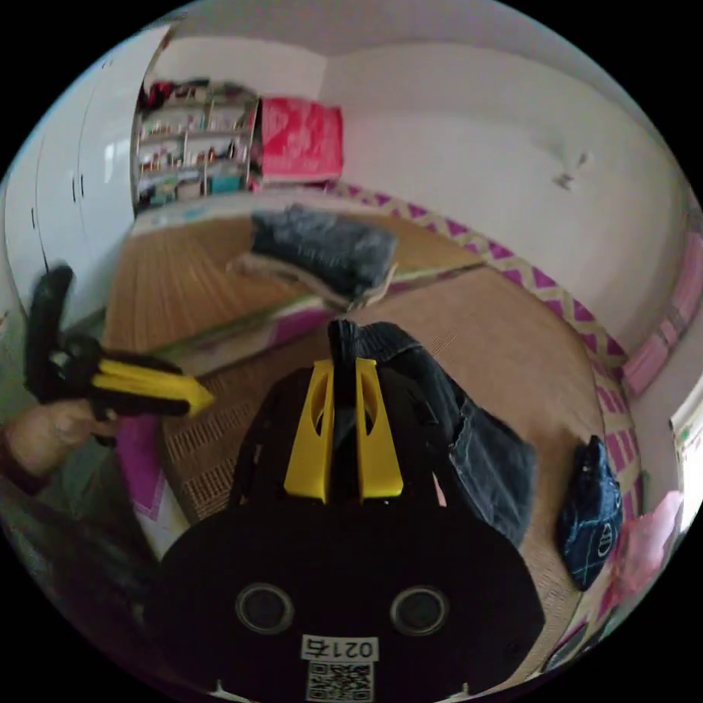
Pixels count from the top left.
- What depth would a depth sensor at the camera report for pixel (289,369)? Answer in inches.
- 13.4 in.
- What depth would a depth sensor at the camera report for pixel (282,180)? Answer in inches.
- 67.7 in.
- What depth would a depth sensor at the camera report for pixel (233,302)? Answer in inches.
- 16.6 in.
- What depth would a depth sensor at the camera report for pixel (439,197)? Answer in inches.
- 58.4 in.
